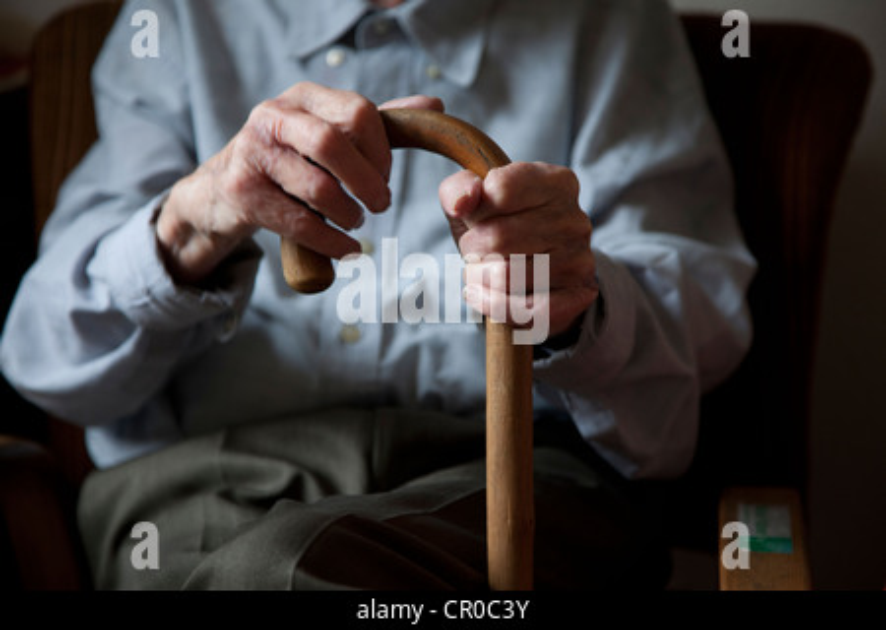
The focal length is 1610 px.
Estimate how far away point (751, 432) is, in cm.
153.7
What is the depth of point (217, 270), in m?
1.326
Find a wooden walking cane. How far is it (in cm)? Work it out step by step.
Location: (499, 361)
Opposite edges: (404, 109), (530, 585)
Apparent size = sqrt((530 - 404)^2 + (585 - 109)^2) = 492 px
Physical size: about 32.0 cm
Distance = focal length * physical size / apparent size = 1610 * 32.0 / 492 = 104.7 cm
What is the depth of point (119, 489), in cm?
141.2
